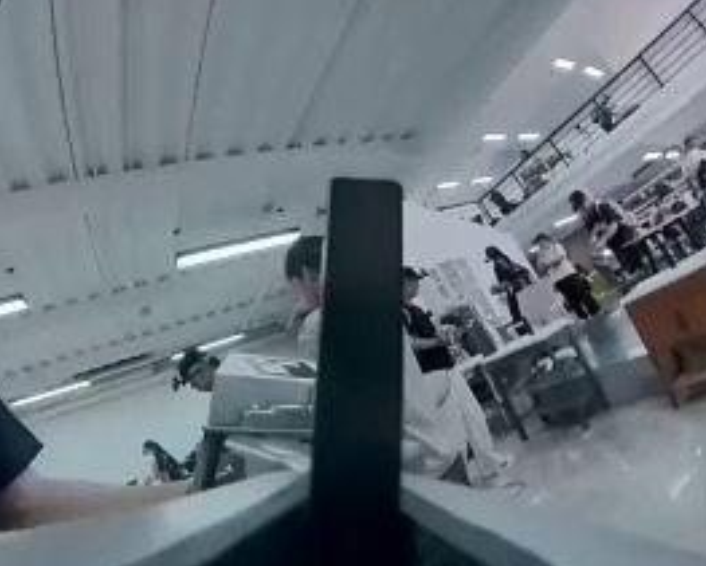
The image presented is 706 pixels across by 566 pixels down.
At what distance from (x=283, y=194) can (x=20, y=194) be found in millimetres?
2145

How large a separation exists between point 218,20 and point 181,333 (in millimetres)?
4075

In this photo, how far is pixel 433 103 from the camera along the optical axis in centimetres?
335.2

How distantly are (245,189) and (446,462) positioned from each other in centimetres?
279.1

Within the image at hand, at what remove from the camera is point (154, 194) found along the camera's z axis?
102.71 inches

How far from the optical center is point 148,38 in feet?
5.59

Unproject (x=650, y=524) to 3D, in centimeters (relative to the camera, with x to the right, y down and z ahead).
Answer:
(129.5, 105.1, 139.2)

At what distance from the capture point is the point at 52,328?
3565mm

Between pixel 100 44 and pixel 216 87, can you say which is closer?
pixel 100 44

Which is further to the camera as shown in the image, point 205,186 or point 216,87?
point 205,186

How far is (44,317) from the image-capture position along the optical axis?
11.528ft

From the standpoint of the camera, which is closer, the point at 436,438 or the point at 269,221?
the point at 436,438

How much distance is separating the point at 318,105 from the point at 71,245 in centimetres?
224.8

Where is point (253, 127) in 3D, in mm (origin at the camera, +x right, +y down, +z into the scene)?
(-698, -1099, 2697)

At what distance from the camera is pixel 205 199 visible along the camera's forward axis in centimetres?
319.2

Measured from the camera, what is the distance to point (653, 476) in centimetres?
169.7

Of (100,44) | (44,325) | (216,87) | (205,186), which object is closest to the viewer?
(100,44)

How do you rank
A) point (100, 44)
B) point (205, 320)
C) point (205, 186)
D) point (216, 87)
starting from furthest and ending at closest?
1. point (205, 320)
2. point (205, 186)
3. point (216, 87)
4. point (100, 44)

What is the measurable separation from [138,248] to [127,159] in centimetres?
119.7

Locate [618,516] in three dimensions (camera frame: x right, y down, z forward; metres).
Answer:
(1.267, 1.114, 1.593)

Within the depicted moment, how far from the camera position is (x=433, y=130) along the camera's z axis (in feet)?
11.64

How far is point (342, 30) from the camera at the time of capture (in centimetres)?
221.9

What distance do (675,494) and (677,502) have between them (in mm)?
67
